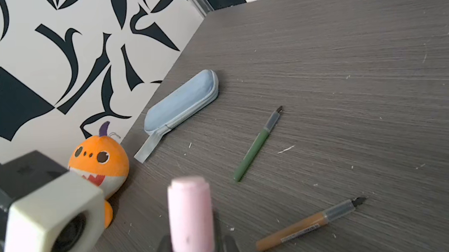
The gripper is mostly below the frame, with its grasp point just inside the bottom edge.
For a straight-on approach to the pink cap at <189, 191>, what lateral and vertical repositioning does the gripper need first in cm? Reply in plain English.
You'd go 0.4 centimeters left and 2.3 centimeters up.
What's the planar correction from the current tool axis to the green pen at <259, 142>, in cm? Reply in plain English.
Move the gripper 7.9 centimeters right and 15.4 centimeters down.
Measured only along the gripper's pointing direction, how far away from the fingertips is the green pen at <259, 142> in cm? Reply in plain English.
26.2 centimeters.
